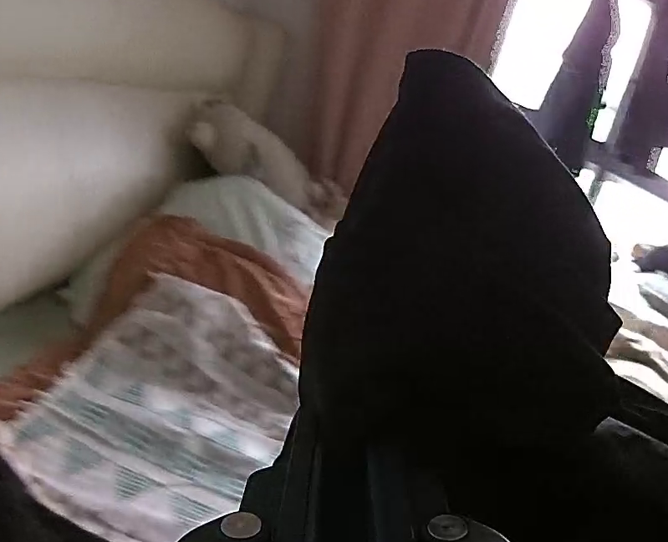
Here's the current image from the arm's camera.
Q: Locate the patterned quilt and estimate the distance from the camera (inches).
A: (170, 397), 30.0 in
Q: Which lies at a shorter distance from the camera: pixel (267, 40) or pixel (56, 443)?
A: Pixel (56, 443).
